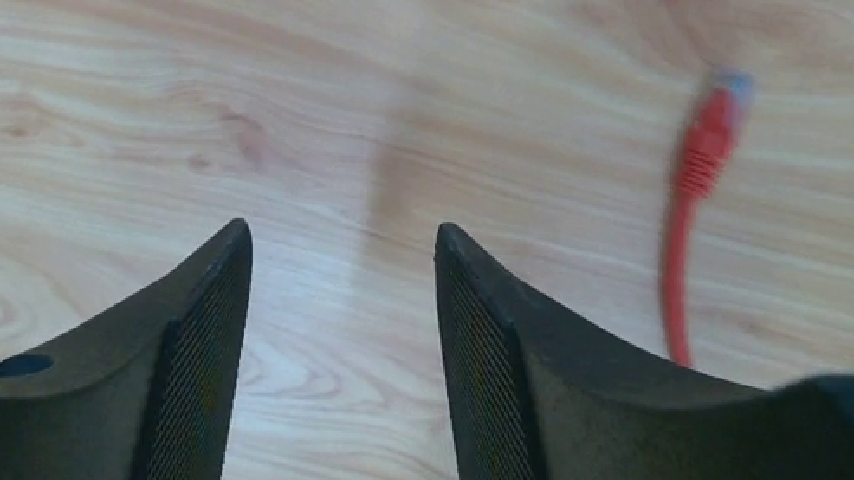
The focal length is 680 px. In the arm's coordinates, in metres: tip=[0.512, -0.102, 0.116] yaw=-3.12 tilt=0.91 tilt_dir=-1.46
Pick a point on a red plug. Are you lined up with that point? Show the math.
Red plug: pixel (711, 137)
Where the gripper would land if lowered vertically: (377, 220)
Gap right in the image: about 0.115 m
Gap up in the image: about 0.030 m
Image right, in the arm's axes = (cos(yaw), sin(yaw)) = (cos(-3.12), sin(-3.12)) = (-1.000, -0.022)
Image up, in the arm's axes = (-sin(yaw), cos(yaw)) = (0.022, -1.000)
Move = gap right * image right + gap up * image up = 0.115 * (-1.000, -0.022) + 0.030 * (0.022, -1.000) = (-0.114, -0.033) m
Target = tip + move = (0.512, -0.102) + (-0.114, -0.033) = (0.398, -0.135) m
Length of the move = sqrt((-0.114)^2 + (-0.033)^2) = 0.119 m
Lined up (within 0.02 m)? 0.119 >= 0.02, so no
